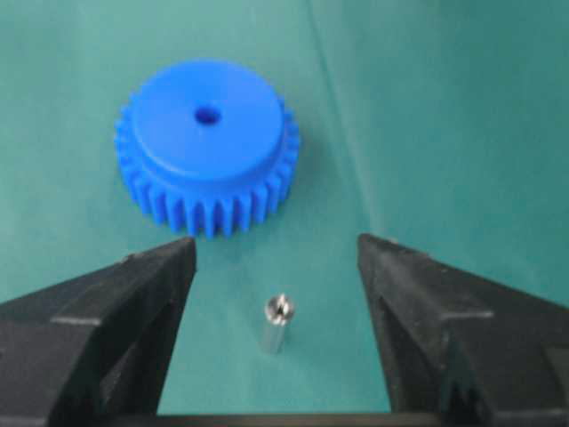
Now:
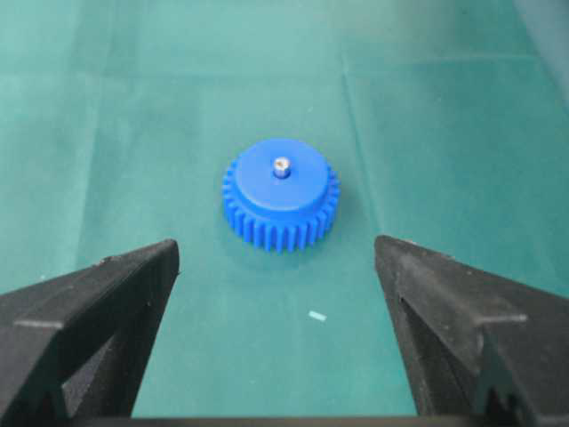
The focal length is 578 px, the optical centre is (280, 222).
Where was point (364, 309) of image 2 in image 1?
[343, 324]
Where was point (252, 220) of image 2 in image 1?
[163, 193]
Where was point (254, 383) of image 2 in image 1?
out of view
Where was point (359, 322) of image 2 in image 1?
[338, 346]
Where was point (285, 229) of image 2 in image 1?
[217, 205]
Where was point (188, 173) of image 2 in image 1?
[66, 118]
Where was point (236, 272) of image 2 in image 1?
hidden
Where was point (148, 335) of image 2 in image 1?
on the gripper
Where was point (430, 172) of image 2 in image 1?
[428, 104]
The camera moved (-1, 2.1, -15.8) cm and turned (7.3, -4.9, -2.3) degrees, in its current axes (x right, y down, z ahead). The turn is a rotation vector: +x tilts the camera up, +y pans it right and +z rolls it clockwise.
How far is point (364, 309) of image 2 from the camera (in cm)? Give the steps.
In image 1: (343, 324)
Lens distortion: small
Corrected for the turn = (343, 324) rotated by (-7.3, 4.9, 2.3) degrees = (391, 408)
Shift in y = 408 - 309 = 99 px
Pixels from centre = 408 - 222 = 186 px
Depth = (focal length · move down - pixels from centre · move ahead) / shift = (578 · 2.1 - 186 · (-15.8)) / 99 = (1213.8 - (-2938.8)) / 99 = 4152.6 / 99 = 41.9 cm
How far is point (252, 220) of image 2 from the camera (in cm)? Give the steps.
In image 1: (163, 193)
Lens distortion: small
Corrected for the turn = (163, 193) rotated by (-7.3, 4.9, 2.3) degrees = (213, 263)
Shift in y = 263 - 220 = 43 px
Pixels from centre = 263 - 222 = 41 px
Depth = (focal length · move down - pixels from centre · move ahead) / shift = (578 · 2.1 - 41 · (-15.8)) / 43 = (1213.8 - (-647.8)) / 43 = 1861.6 / 43 = 43.3 cm
